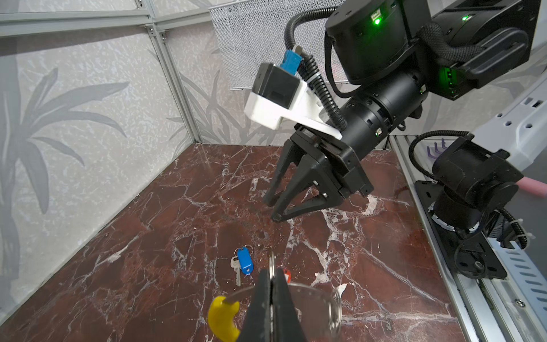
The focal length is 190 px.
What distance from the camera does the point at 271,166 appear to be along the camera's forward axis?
0.574 m

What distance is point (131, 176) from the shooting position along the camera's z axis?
575 mm

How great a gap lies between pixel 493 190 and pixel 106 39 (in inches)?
33.26

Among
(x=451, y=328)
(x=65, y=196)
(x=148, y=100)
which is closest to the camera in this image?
(x=451, y=328)

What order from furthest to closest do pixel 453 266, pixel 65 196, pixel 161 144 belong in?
pixel 161 144 > pixel 65 196 > pixel 453 266

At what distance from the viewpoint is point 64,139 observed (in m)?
0.429

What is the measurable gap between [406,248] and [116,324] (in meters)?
0.498

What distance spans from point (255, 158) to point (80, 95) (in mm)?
451

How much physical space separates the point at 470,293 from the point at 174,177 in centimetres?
68.8

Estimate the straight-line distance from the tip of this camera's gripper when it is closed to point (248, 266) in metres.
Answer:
0.281

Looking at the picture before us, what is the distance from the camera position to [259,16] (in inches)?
19.55

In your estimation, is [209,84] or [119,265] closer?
[119,265]

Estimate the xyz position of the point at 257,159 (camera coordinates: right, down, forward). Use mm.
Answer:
(-47, -32, 615)

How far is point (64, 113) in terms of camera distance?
0.426m

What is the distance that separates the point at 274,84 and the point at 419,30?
0.136 meters

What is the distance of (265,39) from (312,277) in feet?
1.803

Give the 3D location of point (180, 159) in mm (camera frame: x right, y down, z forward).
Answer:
(-323, -36, 674)

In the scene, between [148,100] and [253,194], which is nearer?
[253,194]

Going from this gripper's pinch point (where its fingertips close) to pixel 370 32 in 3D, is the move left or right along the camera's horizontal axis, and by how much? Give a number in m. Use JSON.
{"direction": "right", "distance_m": 0.081}

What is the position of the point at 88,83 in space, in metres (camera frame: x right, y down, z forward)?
(-0.448, -0.196, 0.465)

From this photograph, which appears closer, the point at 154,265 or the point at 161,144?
the point at 154,265

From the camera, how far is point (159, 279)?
354 millimetres

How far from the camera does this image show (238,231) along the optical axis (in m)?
0.415

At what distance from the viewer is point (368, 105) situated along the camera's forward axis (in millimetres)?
192

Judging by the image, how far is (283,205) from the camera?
20.8 centimetres

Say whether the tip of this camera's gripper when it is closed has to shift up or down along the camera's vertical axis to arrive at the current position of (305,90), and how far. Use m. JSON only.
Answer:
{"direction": "up", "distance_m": 0.115}

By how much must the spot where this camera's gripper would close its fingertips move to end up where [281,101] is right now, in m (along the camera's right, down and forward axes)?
(0.009, -0.106, 0.069)
